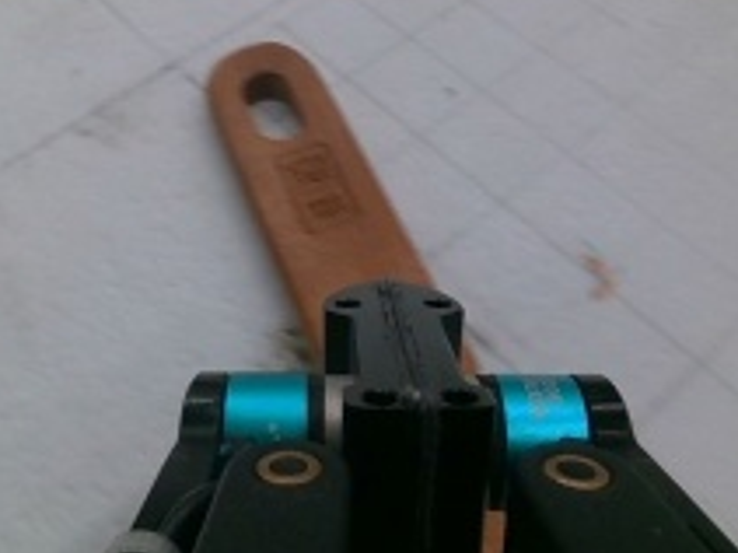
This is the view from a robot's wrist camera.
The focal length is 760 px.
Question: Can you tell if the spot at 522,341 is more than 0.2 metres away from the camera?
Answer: nope

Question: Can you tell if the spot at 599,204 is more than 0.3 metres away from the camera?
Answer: nope

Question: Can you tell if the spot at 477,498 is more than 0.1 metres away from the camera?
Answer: nope

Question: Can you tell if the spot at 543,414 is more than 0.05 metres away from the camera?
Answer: yep

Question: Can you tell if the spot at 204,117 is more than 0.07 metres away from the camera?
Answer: yep

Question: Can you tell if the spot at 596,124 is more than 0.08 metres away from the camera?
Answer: yep

